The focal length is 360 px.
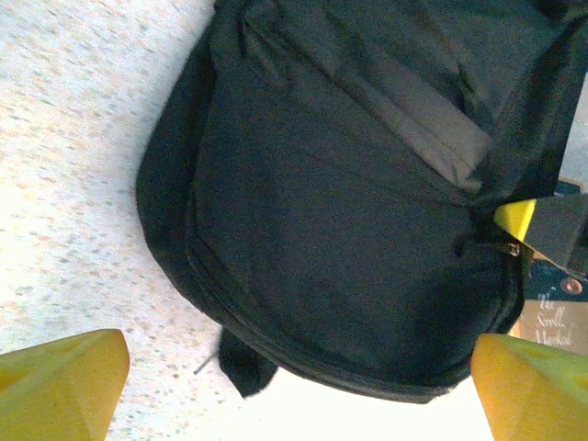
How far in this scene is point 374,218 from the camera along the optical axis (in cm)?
27.5

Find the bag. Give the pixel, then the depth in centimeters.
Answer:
[348,211], 26.8 centimeters

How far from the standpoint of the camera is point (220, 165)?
23.3cm

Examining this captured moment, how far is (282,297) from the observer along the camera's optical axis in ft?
0.773

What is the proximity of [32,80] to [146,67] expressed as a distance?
6.5cm

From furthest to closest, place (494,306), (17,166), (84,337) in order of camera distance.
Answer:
(494,306), (17,166), (84,337)

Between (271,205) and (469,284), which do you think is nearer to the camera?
(271,205)

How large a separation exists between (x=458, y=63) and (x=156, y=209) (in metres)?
0.274

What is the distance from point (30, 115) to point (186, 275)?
0.125 meters

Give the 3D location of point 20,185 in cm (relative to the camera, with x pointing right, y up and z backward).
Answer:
(-14.8, 1.9, -19.1)

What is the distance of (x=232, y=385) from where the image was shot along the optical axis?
8.79 inches

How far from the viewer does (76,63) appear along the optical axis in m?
0.215

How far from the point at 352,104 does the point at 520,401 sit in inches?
9.27

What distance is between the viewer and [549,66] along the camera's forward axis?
0.318m

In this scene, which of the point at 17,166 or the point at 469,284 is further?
the point at 469,284

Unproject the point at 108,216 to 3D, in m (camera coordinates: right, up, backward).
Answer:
(-0.109, 0.002, -0.208)

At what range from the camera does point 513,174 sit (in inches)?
12.16

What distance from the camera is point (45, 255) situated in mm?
191
